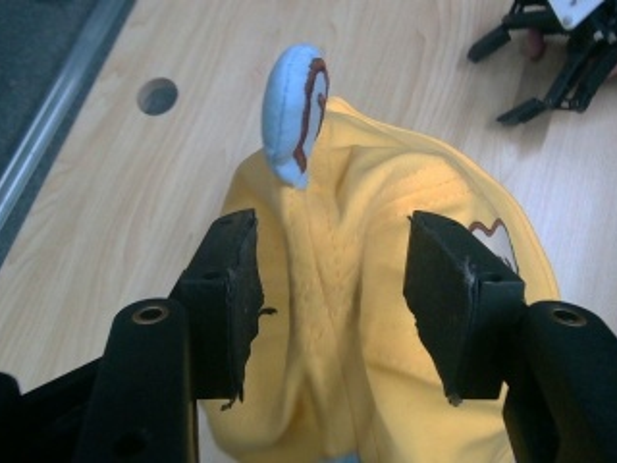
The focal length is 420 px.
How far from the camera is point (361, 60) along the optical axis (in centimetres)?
46.6

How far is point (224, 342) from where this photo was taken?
7.6 cm

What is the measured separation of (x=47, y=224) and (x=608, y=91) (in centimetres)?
60.9

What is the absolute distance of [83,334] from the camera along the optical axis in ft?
1.367

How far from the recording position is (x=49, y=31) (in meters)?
1.342

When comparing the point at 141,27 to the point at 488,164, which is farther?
the point at 141,27

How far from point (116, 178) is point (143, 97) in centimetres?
10.6

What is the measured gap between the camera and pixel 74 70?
1293mm

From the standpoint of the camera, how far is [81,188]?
0.461 m

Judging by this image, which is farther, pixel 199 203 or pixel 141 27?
pixel 141 27

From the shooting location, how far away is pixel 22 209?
1183mm

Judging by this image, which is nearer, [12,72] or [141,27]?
[141,27]

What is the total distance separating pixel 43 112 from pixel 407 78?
124.5 centimetres

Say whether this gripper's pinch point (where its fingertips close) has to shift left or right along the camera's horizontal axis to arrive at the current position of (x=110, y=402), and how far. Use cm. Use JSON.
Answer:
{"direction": "left", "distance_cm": 3.1}

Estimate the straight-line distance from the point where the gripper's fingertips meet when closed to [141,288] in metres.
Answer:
0.361

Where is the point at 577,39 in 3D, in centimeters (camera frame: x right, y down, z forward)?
(23.4, -16.7, 36.9)

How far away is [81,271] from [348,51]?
377 mm

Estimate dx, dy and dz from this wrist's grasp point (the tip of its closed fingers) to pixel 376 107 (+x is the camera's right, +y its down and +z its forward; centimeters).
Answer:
(6.7, -14.1, 33.6)

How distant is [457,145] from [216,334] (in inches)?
16.06

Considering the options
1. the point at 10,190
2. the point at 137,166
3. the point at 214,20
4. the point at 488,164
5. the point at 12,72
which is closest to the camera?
the point at 488,164

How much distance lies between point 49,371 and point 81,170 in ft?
0.713

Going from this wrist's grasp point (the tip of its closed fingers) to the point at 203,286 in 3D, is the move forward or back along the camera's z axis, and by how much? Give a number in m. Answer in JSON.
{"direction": "back", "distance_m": 0.040}

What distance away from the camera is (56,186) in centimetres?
46.4

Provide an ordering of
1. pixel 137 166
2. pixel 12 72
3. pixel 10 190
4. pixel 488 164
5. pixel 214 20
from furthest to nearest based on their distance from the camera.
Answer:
pixel 12 72
pixel 10 190
pixel 214 20
pixel 137 166
pixel 488 164

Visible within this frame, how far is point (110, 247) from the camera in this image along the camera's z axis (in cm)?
43.9

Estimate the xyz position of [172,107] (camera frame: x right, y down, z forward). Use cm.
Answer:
(-15.7, -14.4, 47.8)

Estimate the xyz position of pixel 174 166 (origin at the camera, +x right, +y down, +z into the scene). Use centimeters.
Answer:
(-14.8, -7.1, 45.8)
